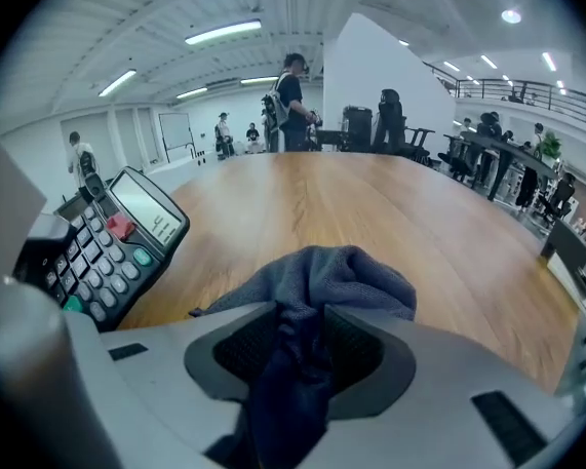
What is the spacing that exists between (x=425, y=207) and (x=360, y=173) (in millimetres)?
219

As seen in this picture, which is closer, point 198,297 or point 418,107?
point 198,297

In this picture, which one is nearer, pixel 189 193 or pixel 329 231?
pixel 329 231

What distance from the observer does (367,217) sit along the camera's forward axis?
0.733ft

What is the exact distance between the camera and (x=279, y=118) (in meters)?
1.39

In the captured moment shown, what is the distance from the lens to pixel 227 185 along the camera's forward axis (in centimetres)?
37.4

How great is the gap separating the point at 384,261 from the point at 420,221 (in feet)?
0.44

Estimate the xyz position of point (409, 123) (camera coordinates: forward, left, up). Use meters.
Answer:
(2.604, -2.751, 2.638)

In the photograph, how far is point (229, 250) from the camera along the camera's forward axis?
17.8 cm

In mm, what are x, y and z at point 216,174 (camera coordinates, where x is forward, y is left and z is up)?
(471, 258, 197)

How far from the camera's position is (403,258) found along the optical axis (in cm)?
15.1

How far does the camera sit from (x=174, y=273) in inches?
5.95

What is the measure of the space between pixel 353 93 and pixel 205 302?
3.69 m

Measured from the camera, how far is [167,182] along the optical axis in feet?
6.92

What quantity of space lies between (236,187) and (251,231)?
199 mm

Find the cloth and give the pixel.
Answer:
(323, 277)

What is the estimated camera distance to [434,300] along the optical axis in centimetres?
10.5

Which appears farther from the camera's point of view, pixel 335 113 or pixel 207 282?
pixel 335 113

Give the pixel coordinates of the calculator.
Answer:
(107, 247)
